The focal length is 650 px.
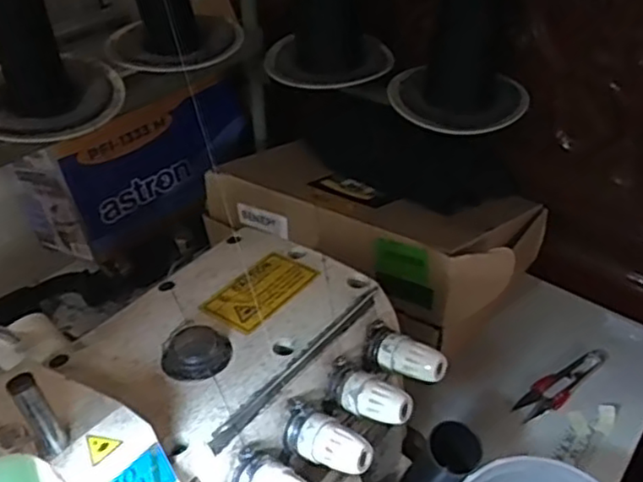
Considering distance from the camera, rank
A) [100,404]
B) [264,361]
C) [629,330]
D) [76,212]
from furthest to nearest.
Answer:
[76,212] → [629,330] → [264,361] → [100,404]

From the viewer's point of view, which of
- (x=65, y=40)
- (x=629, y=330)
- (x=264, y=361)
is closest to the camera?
(x=264, y=361)

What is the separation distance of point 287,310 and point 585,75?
34.9 centimetres

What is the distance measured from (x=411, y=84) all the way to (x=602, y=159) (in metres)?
0.182

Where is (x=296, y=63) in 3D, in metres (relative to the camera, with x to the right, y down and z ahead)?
(-0.024, -0.167, 0.615)

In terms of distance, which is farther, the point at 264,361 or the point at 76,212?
the point at 76,212

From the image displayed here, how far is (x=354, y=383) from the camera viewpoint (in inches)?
13.64

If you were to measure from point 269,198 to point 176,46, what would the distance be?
0.520ft

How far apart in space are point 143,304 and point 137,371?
0.199 ft

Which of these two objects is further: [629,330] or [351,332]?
[629,330]

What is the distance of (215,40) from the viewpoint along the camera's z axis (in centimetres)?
59.7

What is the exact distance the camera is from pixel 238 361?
0.338 m

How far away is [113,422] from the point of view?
0.275 m

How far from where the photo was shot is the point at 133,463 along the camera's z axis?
0.889 feet

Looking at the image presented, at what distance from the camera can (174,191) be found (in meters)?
0.708

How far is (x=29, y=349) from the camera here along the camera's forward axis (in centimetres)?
35.9

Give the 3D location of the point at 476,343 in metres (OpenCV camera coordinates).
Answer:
(0.138, 0.091, 0.575)

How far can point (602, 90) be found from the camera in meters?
0.537

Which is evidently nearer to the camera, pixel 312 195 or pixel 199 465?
pixel 199 465

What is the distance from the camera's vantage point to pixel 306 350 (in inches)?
13.54

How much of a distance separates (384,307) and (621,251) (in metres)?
0.322

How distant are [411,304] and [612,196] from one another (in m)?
0.217

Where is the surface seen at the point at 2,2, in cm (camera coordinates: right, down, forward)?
(-21.9, -16.4, 45.6)
